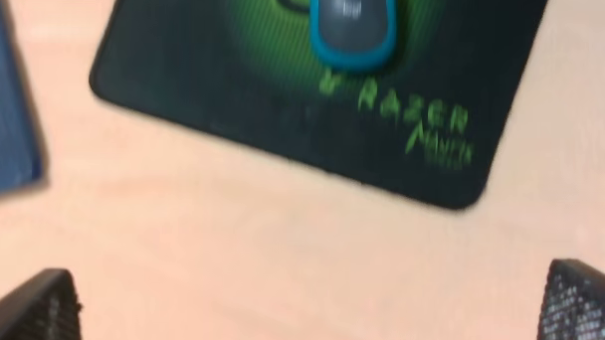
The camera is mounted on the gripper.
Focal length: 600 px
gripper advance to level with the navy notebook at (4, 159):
29.2 centimeters
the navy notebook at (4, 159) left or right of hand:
Left
